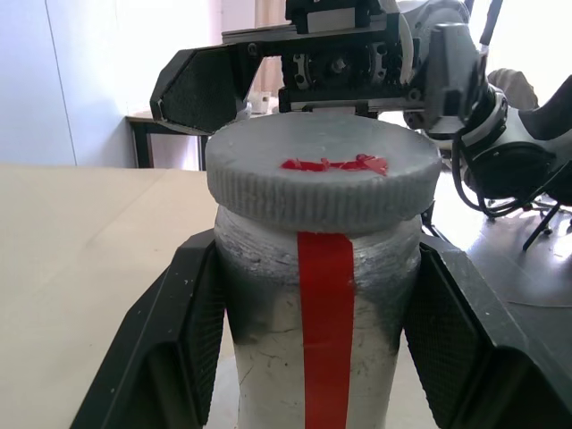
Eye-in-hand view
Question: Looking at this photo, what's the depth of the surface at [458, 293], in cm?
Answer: 6.5 cm

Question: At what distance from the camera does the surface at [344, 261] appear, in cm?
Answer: 6.3 cm

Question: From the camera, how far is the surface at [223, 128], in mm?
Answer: 84 mm

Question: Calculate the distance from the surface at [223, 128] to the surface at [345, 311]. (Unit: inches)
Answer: 2.0 in

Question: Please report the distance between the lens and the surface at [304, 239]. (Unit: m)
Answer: 0.063 m

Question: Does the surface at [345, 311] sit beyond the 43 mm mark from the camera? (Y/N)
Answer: Y

